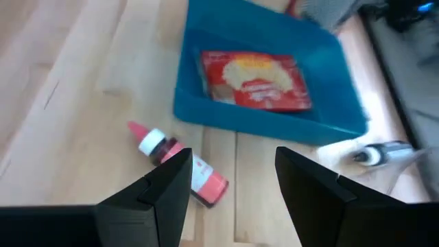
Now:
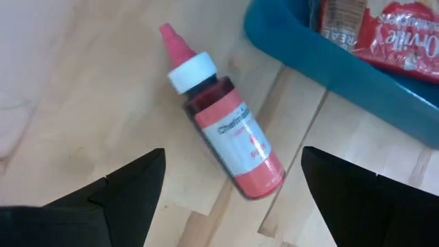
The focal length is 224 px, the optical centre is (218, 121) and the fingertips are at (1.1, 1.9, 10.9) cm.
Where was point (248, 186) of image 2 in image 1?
[206, 194]
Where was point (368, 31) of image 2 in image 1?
[239, 96]
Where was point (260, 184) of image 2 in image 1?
[213, 189]
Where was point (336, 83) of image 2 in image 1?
[239, 126]
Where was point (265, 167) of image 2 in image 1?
[213, 178]
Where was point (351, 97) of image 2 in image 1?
[252, 131]
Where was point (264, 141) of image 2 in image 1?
[207, 165]
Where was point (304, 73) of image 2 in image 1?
[218, 126]
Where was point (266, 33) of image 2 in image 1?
[186, 109]
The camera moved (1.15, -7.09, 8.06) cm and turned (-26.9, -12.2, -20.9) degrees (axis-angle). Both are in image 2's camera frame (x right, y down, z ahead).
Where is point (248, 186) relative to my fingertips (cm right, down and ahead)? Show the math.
Match in image 1: (206, 194)
Lens distortion: small
Corrected for the turn = (206, 194) rotated by (26.9, 12.2, 20.9) degrees = (248, 88)
Parallax in y = 88 - 186 = -98 px
Pixels from centre = 88 - 121 = -33 px
Depth = (focal length × move down - pixels from centre × move ahead) / parallax = (224 × (-7.09) - (-33) × 8.06) / (-98) = (-1588.16 - (-265.98)) / (-98) = -1322.18 / (-98) = 13.5 cm
Right of the camera = (x - centre x) × depth / focal length = (248 - 218) × 13.5 / 224 = 1.8 cm
Down from the camera = (y - centre y) × depth / focal length = (186 - 121) × 13.5 / 224 = 3.9 cm
Offset = (right, down, depth) - fingertips = (1.8, 3.9, 13.5) - (1.1, 1.9, 10.9) = (0.7, 2.0, 2.6) cm
Would the fingertips close on that exact spot? no
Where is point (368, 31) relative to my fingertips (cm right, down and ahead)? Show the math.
Match in image 1: (239, 96)
Lens distortion: small
Corrected for the turn = (239, 96) rotated by (26.9, 12.2, 20.9) degrees = (329, -6)
Parallax in x = 329 - 368 = -39 px
Pixels from centre = 329 - 218 = 111 px
Depth = (focal length × move right - pixels from centre × move ahead) / parallax = (224 × 1.15 - 111 × 8.06) / (-39) = (257.6 - 894.66) / (-39) = -637.06 / (-39) = 16.3 cm
Right of the camera ≈ 11.1 cm
Down from the camera ≈ -6.6 cm
Offset = (right, down, depth) - fingertips = (11.1, -6.6, 16.3) - (1.1, 1.9, 10.9) = (10.0, -8.5, 5.4) cm
Would the fingertips close on that exact spot? no
